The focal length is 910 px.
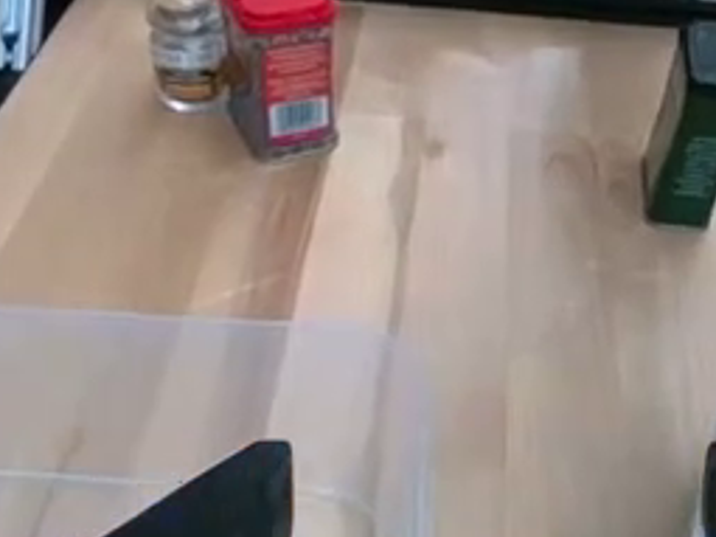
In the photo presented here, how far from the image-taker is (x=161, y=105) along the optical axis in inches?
20.24

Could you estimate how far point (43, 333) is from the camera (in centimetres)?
39.2

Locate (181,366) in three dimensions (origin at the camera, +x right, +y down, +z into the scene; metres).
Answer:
(-0.072, 0.041, 0.378)

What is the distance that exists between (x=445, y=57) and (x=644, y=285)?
0.211 meters

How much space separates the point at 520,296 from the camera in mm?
409

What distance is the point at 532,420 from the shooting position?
0.359 metres

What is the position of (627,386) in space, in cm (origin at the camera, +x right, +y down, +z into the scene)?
(11.3, 4.9, 37.0)

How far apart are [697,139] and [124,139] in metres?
0.290

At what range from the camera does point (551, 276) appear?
418 millimetres

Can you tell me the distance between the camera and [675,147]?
1.356ft

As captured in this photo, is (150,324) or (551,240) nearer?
(150,324)

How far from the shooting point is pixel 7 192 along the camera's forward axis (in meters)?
0.459

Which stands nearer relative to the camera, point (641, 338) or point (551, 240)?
point (641, 338)

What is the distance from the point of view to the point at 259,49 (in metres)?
0.432

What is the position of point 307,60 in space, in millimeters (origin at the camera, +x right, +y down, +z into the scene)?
(-23, -99, 444)

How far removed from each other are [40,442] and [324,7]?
0.758 ft

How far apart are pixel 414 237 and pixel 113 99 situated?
19.8 centimetres

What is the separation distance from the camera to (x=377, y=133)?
497mm

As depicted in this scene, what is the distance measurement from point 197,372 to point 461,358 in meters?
0.110

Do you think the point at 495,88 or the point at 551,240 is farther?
the point at 495,88

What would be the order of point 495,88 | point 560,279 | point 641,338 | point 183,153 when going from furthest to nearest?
point 495,88 → point 183,153 → point 560,279 → point 641,338

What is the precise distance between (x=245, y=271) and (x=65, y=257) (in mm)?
83

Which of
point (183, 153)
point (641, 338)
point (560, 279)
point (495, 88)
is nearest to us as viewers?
point (641, 338)
